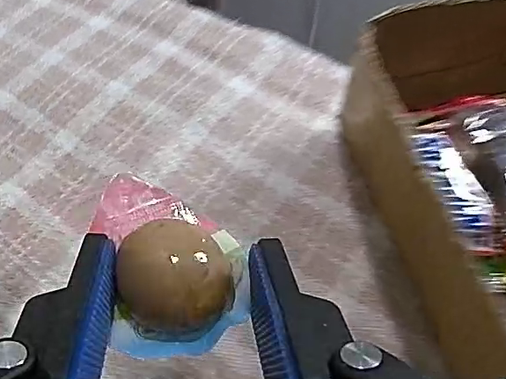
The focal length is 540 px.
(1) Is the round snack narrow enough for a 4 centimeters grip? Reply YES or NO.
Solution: YES
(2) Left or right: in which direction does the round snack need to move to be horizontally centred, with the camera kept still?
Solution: Right
